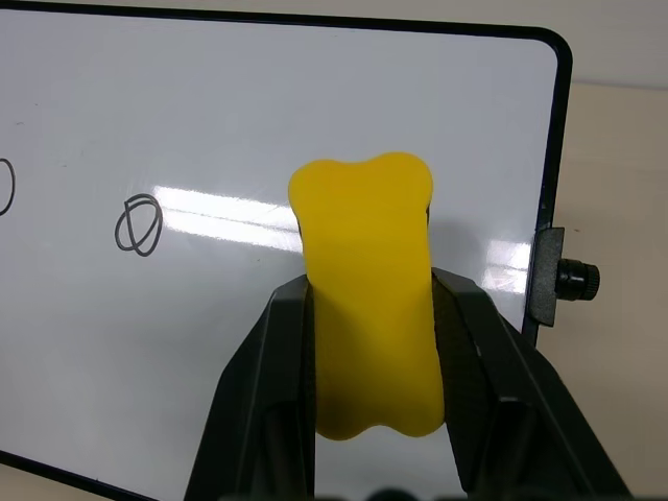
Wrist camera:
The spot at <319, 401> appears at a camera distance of 4 inches.
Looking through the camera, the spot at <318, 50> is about 6 inches away.
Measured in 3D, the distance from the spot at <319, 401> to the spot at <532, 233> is 3 inches.
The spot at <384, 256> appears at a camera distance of 4 inches.
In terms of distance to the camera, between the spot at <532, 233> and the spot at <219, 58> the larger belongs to the spot at <219, 58>.
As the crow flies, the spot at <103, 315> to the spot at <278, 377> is 4 inches.
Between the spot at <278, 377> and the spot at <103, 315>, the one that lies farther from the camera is the spot at <103, 315>.
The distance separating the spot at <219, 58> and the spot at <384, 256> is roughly 4 inches.
